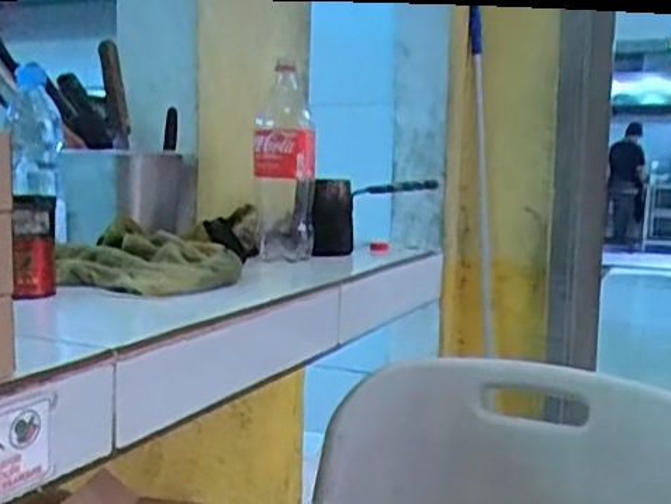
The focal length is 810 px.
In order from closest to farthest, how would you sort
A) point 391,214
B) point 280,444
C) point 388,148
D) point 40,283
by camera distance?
point 40,283 → point 280,444 → point 391,214 → point 388,148

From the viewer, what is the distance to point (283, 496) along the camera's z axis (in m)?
1.391

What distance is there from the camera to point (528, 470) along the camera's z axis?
94.7 cm

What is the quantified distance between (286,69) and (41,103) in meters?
0.326

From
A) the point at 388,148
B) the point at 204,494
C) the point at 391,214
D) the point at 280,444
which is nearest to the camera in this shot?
the point at 204,494

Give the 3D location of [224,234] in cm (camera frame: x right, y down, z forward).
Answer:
(-14.0, -2.2, 102.1)

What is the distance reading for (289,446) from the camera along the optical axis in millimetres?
1385

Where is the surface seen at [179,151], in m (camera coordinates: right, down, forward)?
(-0.205, -0.132, 1.064)

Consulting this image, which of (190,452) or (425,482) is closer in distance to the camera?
(425,482)

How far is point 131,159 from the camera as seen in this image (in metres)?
0.976

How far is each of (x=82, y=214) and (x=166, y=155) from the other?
12.8 cm

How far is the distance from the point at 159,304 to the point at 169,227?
221mm

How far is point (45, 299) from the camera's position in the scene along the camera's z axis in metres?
0.796

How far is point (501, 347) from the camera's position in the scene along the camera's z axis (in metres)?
2.628

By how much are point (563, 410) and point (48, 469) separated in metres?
0.672

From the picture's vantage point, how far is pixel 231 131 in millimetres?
1084

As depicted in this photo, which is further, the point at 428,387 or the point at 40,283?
the point at 428,387

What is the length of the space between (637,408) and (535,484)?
6.03 inches

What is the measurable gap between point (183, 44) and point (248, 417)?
1.945 ft

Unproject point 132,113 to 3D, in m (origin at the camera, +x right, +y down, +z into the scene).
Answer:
(-0.251, -0.172, 1.002)

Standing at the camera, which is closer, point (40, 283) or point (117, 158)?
point (40, 283)

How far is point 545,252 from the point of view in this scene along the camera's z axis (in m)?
2.071

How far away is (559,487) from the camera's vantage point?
96.3 cm
